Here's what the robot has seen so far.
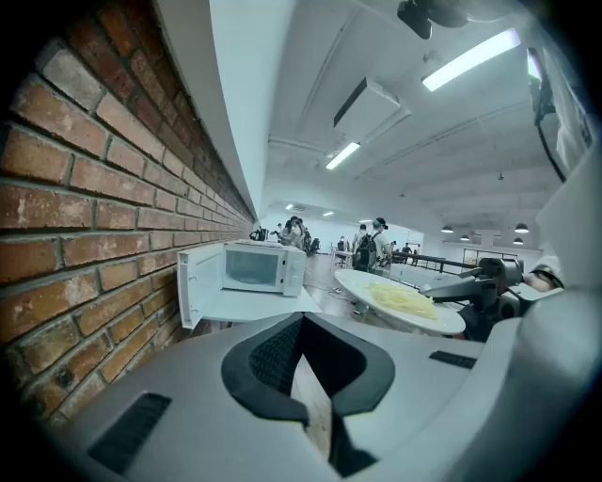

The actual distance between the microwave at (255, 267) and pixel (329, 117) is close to 256 centimeters.
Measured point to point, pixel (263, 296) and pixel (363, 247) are 183 centimeters apart.
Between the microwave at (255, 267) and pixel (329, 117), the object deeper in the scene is pixel (329, 117).
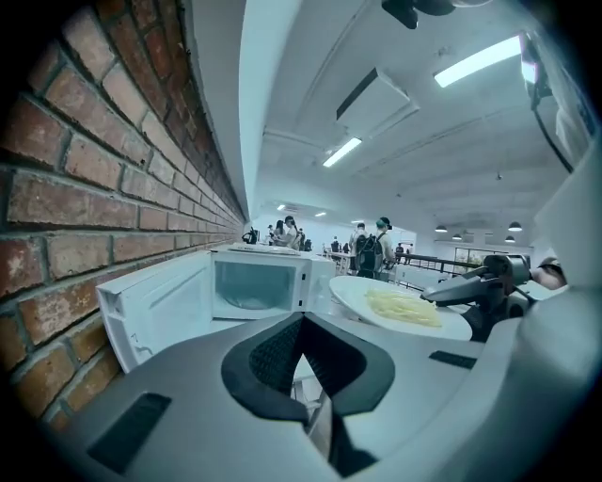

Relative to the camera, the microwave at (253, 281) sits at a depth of 71 centimeters.
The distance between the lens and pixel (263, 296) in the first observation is 71 centimeters.
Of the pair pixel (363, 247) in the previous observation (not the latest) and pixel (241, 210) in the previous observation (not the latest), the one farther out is pixel (363, 247) in the previous observation (not the latest).
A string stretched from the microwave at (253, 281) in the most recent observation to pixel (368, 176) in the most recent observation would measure 437 centimeters.
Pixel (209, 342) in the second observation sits 6 centimeters from the camera.
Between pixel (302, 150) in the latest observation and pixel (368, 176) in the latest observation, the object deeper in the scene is pixel (368, 176) in the latest observation.
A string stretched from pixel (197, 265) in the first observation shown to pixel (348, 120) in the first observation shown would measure 239 centimeters.
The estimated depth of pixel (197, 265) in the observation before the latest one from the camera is 40 centimeters.
